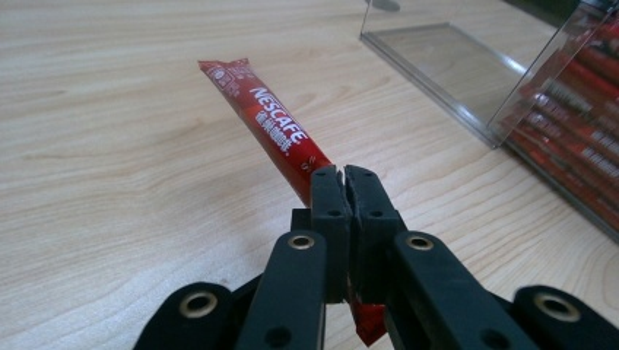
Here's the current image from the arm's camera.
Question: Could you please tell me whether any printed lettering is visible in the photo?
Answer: Yes, there is printed lettering visible.

Question: Distance of point column 339, row 127 from the lens, in millimeters?
Answer: 236 mm

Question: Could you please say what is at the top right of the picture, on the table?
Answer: A clear box holding red sachets.

Question: The red sachet at pixel column 270, row 124 vs point column 432, row 120: is the first one nearer the camera? Yes or no?
Answer: Yes

Question: Compute the depth of point column 304, row 261 in camera coordinates. [millimeters]
Answer: 65 mm

Question: Is point column 399, row 236 set back farther from the camera than point column 121, row 51? Yes or no?
Answer: No

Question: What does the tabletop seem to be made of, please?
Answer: Light wood or wood-effect laminate.

